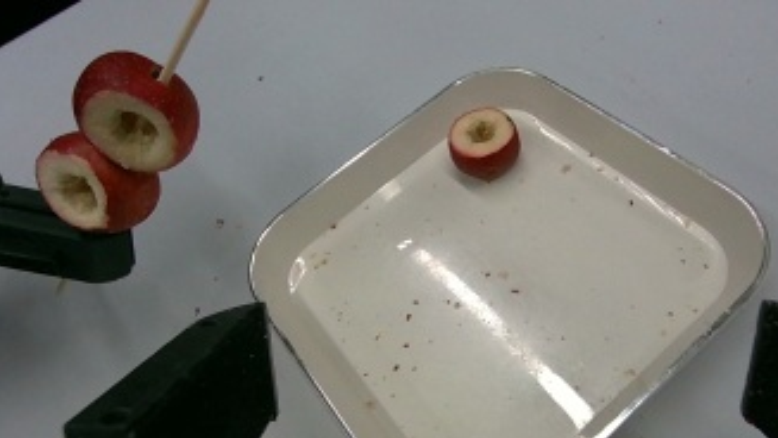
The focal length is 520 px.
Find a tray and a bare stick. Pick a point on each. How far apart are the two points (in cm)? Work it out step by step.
Tray: at (491, 308), depth ≈ 19.1 cm
Bare stick: at (172, 63), depth ≈ 14.0 cm
Gap across the image ≈ 11.3 cm
Depth gap = 19.1 − 14.0 = 5.1 cm
Distance = √(gap across the image² + depth gap²) = √(11.3² + 5.1²) = 12.4 cm
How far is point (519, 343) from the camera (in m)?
0.182
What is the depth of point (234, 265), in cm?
23.2
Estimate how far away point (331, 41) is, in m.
0.299
